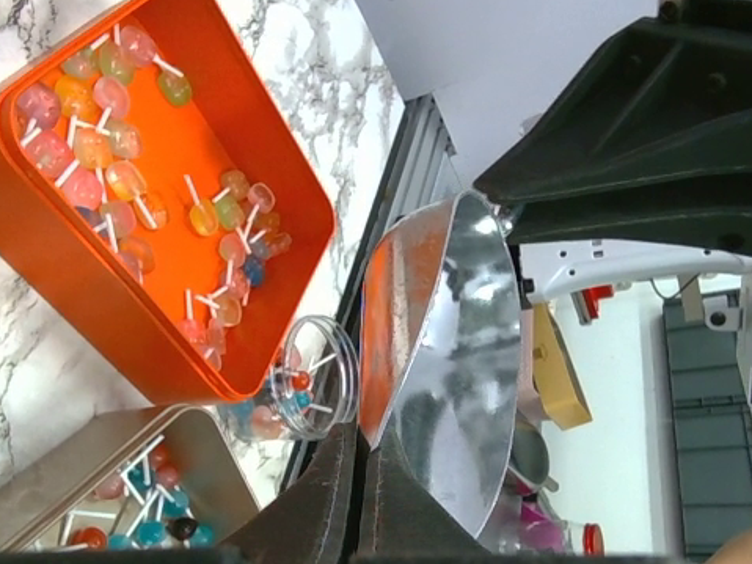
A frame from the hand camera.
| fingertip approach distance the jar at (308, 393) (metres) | 0.182 |
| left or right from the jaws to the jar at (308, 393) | left |
